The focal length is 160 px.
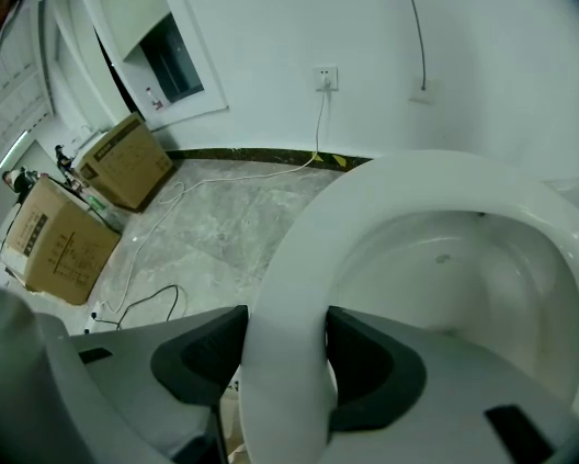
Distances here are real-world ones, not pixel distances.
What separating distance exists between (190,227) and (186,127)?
2.367 feet

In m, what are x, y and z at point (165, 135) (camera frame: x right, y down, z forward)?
(-1.014, -0.771, 1.026)

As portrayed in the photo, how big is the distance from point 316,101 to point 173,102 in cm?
126.4

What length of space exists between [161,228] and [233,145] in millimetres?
630

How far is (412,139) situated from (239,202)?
77.9cm

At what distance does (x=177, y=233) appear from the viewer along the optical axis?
0.731 m

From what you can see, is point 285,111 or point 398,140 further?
point 285,111

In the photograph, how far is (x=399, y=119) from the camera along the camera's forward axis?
452 mm

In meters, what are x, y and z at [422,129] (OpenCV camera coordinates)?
(0.484, -0.361, 0.439)

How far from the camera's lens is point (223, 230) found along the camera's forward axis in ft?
2.232

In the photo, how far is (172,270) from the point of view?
2.039 ft

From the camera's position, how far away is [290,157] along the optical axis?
795mm

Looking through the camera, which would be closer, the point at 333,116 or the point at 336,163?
the point at 333,116

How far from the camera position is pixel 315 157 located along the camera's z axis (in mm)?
738

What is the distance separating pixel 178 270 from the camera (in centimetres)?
61.6

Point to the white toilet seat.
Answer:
(298, 259)

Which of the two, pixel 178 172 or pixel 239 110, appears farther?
pixel 178 172

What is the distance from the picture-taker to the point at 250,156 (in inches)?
35.12
